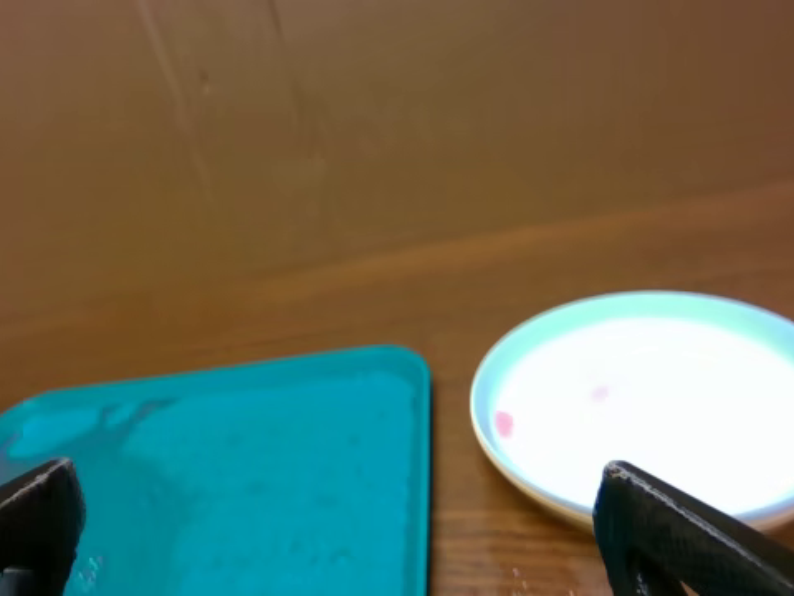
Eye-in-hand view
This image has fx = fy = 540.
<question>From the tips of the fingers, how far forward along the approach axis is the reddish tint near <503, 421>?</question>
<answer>199 millimeters</answer>
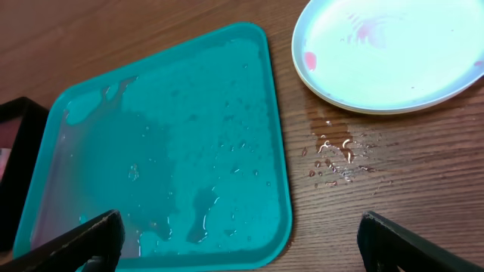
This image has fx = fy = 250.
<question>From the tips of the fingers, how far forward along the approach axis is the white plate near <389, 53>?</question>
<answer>194 millimeters</answer>
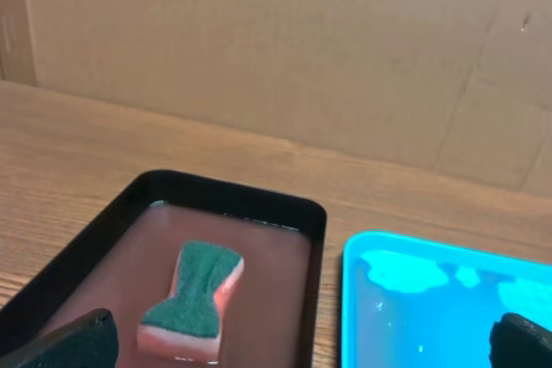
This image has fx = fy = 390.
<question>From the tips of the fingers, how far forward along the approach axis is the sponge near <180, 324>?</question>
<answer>119 millimeters</answer>
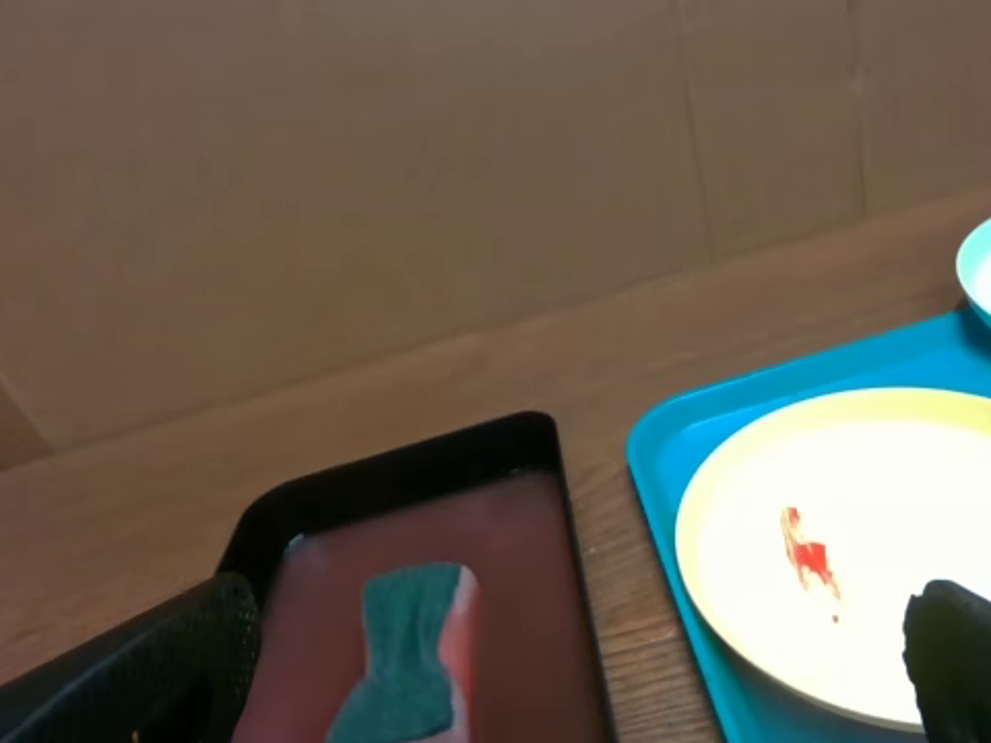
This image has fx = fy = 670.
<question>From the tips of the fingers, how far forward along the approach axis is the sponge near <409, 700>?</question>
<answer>107 millimeters</answer>
